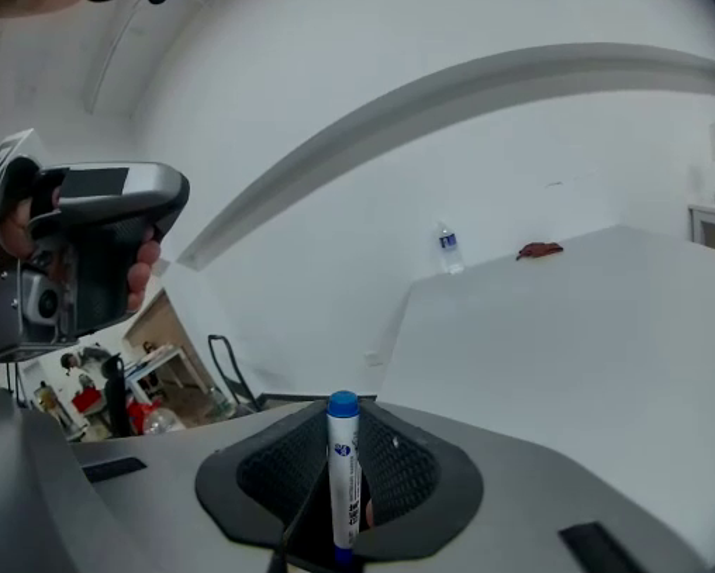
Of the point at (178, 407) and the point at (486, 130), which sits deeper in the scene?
The point at (178, 407).

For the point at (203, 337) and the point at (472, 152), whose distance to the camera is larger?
The point at (203, 337).

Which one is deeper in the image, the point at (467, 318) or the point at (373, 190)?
The point at (373, 190).

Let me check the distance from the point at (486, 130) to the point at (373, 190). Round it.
Roughly 19 inches.

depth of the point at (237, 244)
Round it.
Roughly 45 inches.

